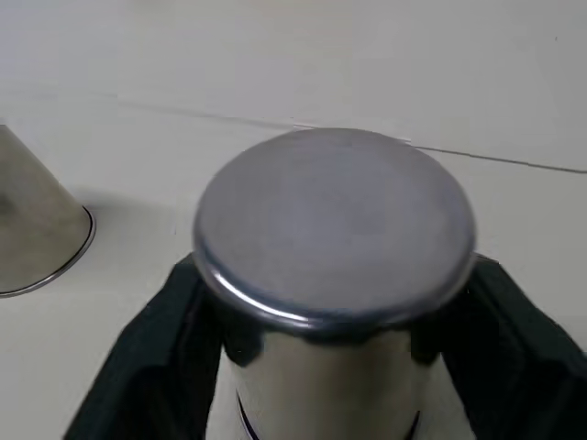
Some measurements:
[request] What is the distance between the camera and point 420,244? No need to be exact.
[reply] 6cm
[request] Between point 414,239 and point 176,315, how far is it? No need to be exact.
[reply] 4cm
[request] Give me the range from the camera to point 450,215. No need to be exact.
[reply] 7cm
[request] What's the straight distance from point 367,148 over to point 450,215? No need to be exact.
[reply] 2cm
[request] what is distance of point 361,177 to the camera
No need to be exact.
[reply] 7cm
[request] Tell me if point 384,168 is beyond 10cm from the camera.
[reply] No
